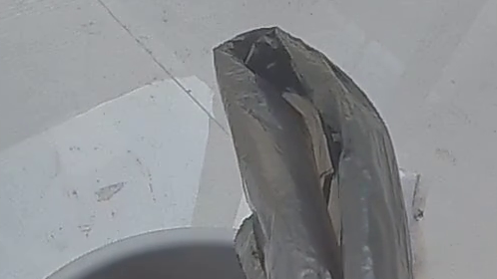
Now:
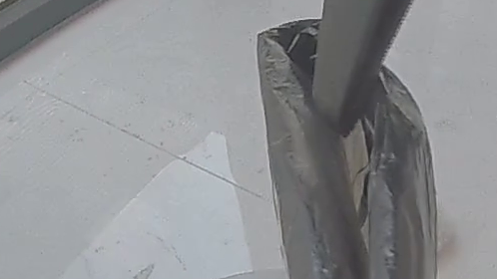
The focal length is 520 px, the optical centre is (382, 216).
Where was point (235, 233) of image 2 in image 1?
[221, 186]
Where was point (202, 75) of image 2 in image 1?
[230, 18]
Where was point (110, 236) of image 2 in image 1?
[87, 140]
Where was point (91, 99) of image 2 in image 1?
out of view
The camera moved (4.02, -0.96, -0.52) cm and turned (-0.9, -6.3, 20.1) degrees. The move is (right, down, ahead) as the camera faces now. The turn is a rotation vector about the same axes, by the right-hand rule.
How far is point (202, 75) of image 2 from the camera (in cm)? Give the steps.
In image 1: (230, 18)
Lens distortion: too large to triangulate
Depth by eye ~ 77.7 cm
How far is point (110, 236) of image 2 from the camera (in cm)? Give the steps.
In image 1: (87, 140)
Lens distortion: too large to triangulate
Depth by eye ~ 57.9 cm
